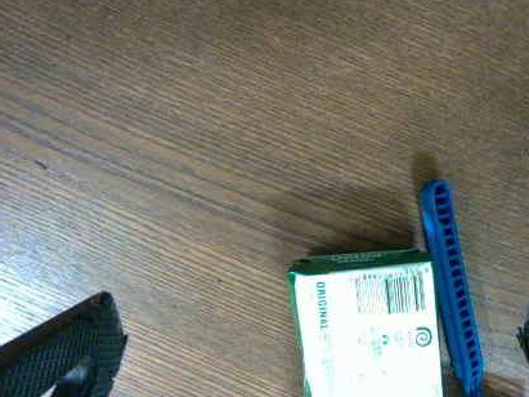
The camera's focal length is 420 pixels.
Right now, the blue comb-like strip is 9.5 cm from the gripper tips.
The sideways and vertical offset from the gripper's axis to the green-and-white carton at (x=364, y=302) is 1.5 cm right and 4.1 cm down.
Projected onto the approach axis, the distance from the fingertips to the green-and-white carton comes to 4.6 cm.
